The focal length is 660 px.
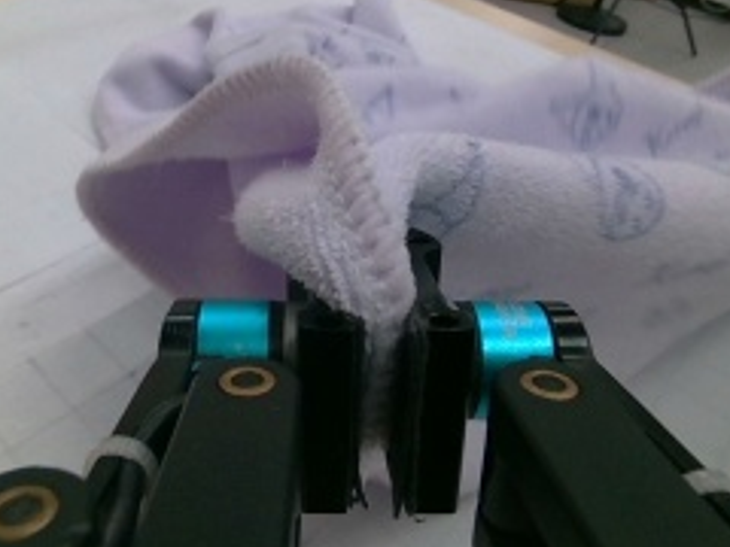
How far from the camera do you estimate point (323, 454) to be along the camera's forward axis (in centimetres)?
8.1

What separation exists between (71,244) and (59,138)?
0.07m

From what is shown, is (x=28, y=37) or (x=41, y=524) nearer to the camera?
(x=41, y=524)

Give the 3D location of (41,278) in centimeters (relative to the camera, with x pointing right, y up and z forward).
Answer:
(-11.0, -0.2, 21.5)

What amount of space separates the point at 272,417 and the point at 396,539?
125 millimetres

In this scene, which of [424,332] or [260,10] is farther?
[260,10]

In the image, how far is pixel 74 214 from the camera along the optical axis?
241 mm

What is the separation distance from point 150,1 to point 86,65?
0.11 m

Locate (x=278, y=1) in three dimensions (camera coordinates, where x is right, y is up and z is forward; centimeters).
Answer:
(-6.1, 19.1, 45.2)

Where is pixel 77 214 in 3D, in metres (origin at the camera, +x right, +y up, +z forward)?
(-0.110, 0.023, 0.242)

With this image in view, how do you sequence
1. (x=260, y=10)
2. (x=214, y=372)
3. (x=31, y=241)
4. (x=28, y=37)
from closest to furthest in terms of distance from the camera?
(x=214, y=372)
(x=31, y=241)
(x=28, y=37)
(x=260, y=10)

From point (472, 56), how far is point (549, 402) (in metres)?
0.41

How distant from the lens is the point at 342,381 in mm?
80

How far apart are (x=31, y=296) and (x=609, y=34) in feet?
8.88

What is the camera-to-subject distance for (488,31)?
482 millimetres

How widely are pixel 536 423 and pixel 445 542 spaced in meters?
0.12

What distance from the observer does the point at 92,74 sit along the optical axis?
0.33 m

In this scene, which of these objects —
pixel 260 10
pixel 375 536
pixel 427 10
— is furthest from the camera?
pixel 427 10

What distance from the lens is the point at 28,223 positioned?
0.23 meters

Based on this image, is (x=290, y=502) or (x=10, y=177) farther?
(x=10, y=177)

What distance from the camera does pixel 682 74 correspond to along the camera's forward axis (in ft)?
7.77

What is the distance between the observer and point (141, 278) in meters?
0.23

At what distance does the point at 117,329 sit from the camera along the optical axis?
205 mm
